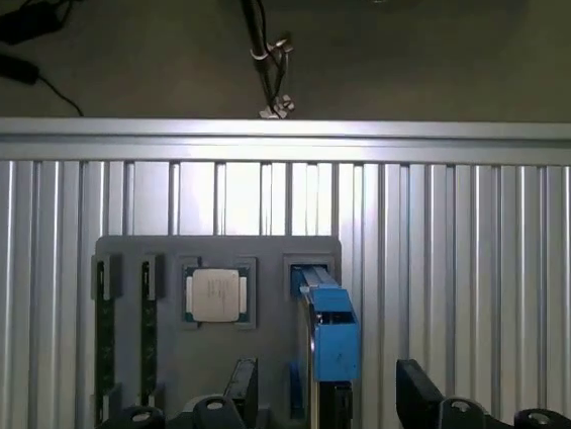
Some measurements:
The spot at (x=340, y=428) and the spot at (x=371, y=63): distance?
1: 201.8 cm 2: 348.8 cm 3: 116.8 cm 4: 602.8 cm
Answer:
3
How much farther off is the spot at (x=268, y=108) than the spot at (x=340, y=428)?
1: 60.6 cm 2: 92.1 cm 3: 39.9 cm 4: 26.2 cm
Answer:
1
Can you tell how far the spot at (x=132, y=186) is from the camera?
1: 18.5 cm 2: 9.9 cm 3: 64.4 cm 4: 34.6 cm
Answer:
4
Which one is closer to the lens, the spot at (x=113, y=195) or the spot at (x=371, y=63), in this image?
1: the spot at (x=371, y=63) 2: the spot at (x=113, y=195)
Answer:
2
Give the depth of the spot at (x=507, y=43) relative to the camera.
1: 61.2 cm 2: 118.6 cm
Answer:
2
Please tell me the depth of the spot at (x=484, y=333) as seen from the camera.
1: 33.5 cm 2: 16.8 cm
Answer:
1
